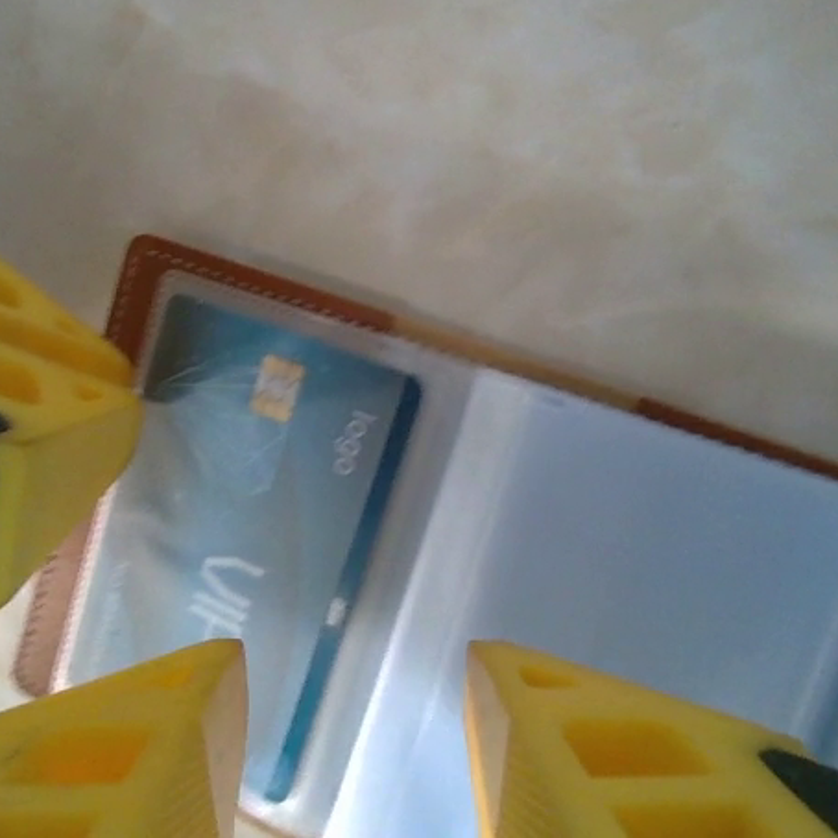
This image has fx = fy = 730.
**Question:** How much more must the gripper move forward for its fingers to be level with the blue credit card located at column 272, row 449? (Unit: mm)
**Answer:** 50 mm.

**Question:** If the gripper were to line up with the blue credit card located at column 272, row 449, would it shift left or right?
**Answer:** Left.

